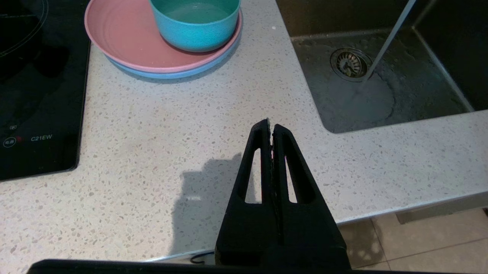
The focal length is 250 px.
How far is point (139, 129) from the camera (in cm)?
29.9
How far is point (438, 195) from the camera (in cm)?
29.5
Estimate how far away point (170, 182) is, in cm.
27.4
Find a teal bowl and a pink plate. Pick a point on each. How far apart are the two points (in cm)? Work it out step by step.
Teal bowl: at (195, 35), depth ≈ 30.0 cm
Pink plate: at (122, 31), depth ≈ 34.0 cm
Difference in the image plane ≈ 11.0 cm
Depth difference = 34.0 − 30.0 = 4.0 cm
Total distance = √(difference in the image plane² + depth difference²) = √(11.0² + 4.0²) = 11.7 cm
